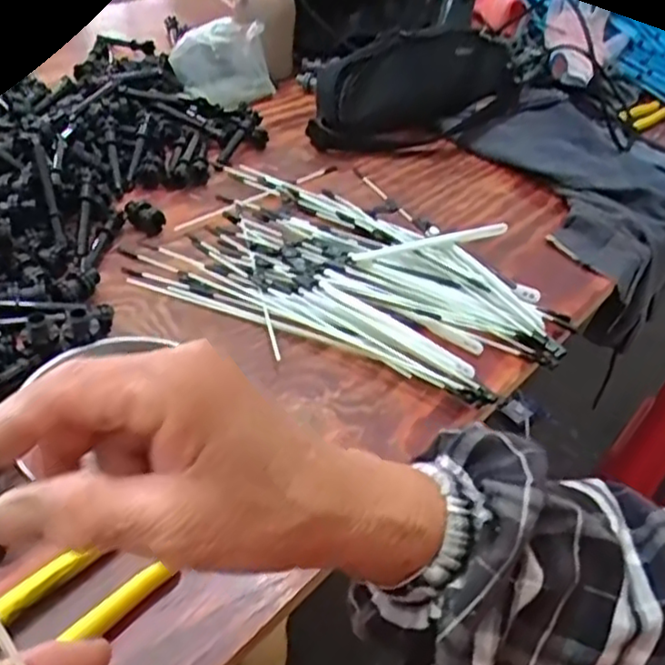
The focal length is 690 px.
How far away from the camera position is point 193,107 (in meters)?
0.77

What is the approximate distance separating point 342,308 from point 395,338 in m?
0.05

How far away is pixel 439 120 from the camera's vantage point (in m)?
0.82

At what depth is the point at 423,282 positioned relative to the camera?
583mm

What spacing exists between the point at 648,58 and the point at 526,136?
35.3 centimetres

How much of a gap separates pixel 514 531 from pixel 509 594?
0.03m

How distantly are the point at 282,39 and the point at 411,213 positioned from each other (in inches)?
15.32

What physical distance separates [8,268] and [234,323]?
0.17 metres

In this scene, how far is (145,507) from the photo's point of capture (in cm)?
21.7

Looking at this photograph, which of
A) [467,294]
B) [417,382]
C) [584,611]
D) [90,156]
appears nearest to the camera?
[584,611]

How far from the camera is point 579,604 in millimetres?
264

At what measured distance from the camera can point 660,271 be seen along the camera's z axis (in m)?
0.74

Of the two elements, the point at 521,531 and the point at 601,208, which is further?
the point at 601,208

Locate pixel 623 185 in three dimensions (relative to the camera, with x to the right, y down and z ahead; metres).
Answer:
(0.310, -0.156, 0.730)

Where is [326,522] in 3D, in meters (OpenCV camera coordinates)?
(-0.002, 0.065, 0.233)

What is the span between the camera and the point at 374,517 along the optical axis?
24.3 cm

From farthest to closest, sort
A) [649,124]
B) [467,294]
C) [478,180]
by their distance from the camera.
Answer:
[649,124], [478,180], [467,294]

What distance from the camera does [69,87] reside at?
728 mm

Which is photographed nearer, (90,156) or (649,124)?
(90,156)

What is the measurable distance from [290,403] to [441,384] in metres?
0.11

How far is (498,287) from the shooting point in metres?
0.57

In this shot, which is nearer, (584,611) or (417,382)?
(584,611)

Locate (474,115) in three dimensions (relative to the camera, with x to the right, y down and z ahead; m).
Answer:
(0.169, -0.257, 0.815)
